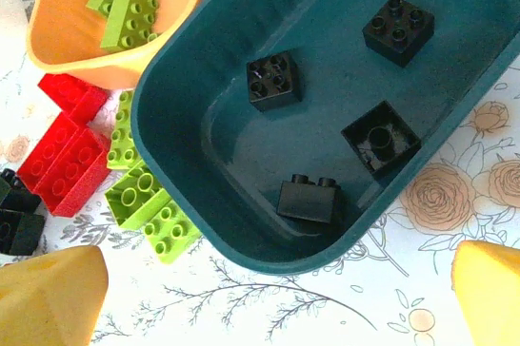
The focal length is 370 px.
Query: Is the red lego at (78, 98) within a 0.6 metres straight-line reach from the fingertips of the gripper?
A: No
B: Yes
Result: B: Yes
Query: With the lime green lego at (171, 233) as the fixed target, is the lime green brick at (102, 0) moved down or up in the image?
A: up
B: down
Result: B: down
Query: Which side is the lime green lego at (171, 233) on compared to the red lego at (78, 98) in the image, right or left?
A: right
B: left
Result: A: right
